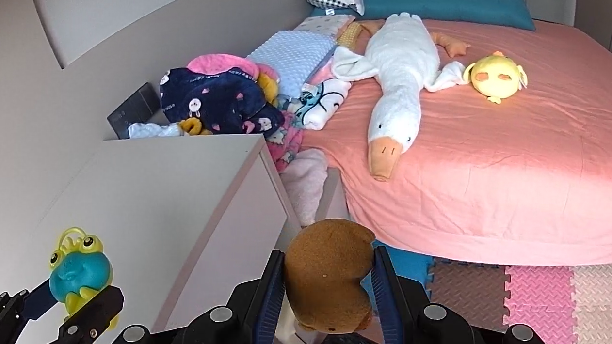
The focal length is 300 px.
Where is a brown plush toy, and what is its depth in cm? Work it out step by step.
Position in the image: (330, 256)
Opposite edges: (285, 274), (363, 277)
Size in the image = √((363 - 285)² + (277 - 274)²) = 78 px
True size ≈ 2.9 cm
Depth = focal length × true size / size in the image = 300 × 2.9 / 78 = 11.2 cm
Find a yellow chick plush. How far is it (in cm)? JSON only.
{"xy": [497, 77], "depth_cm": 81.8}
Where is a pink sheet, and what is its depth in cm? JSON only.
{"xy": [575, 171], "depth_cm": 61.9}
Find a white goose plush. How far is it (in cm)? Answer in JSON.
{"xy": [402, 55], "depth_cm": 89.9}
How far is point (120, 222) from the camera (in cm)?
35.4
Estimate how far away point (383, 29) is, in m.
1.038
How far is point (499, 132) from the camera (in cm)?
75.2
